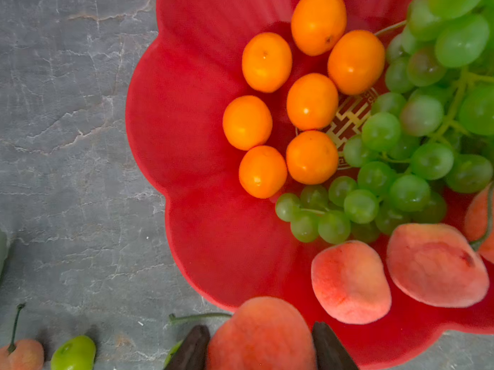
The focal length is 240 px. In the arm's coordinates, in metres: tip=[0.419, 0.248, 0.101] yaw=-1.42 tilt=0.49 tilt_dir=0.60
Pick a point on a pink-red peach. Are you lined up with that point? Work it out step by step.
Pink-red peach: at (436, 269)
Spot straight below the gripper: (256, 336)
Offset right in the image ≈ 0.075 m
Offset up in the image ≈ 0.021 m
Image right, in the arm's axes = (cos(yaw), sin(yaw)) = (cos(-1.42), sin(-1.42)) = (0.150, -0.989)
Image up, in the arm's axes = (-sin(yaw), cos(yaw)) = (0.989, 0.150)
Move = offset right · image right + offset up · image up = 0.075 · (0.150, -0.989) + 0.021 · (0.989, 0.150) = (0.032, -0.071) m
Target = tip + move = (0.419, 0.248) + (0.032, -0.071) = (0.451, 0.177) m
Length of the move = √(0.032² + (-0.071)²) = 0.078 m
Lined up (within 0.02 m)? 0.078 ≥ 0.02, so no
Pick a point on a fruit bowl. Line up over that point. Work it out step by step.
Fruit bowl: at (239, 254)
Spot straight below the gripper: (256, 336)
Offset right in the image ≈ -0.024 m
Offset up in the image ≈ 0.015 m
Image right, in the arm's axes = (cos(yaw), sin(yaw)) = (cos(-1.42), sin(-1.42)) = (0.150, -0.989)
Image up, in the arm's axes = (-sin(yaw), cos(yaw)) = (0.989, 0.150)
Move = offset right · image right + offset up · image up = -0.024 · (0.150, -0.989) + 0.015 · (0.989, 0.150) = (0.011, 0.026) m
Target = tip + move = (0.419, 0.248) + (0.011, 0.026) = (0.430, 0.274) m
Length of the move = √(0.011² + 0.026²) = 0.028 m
Already lined up (within 0.02 m)? 0.028 ≥ 0.02, so no
